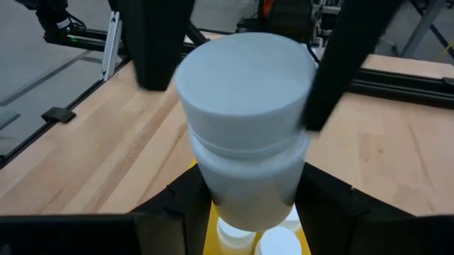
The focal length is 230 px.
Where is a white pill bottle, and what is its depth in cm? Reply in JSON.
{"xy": [245, 74], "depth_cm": 6.2}
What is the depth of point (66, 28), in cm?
61.4
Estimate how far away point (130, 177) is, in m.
0.329
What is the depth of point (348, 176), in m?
0.327
